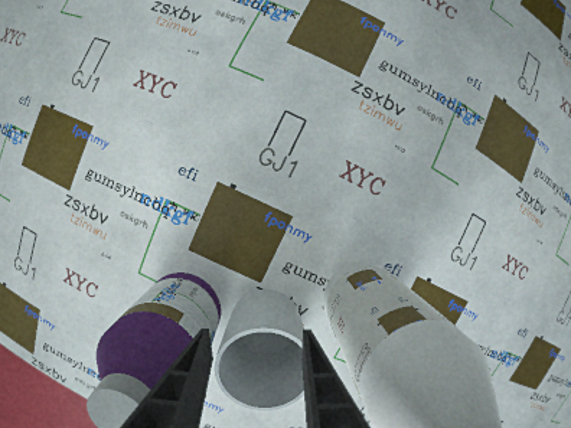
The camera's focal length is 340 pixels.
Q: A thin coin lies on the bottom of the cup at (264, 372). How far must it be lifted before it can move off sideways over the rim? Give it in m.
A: 0.065
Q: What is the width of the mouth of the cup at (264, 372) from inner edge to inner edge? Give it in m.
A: 0.052
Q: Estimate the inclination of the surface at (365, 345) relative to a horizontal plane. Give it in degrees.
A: 90
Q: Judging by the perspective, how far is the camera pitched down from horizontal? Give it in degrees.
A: 84
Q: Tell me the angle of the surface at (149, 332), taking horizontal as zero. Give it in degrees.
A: 60
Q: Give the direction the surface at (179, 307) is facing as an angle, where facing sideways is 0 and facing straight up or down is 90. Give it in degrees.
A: 0
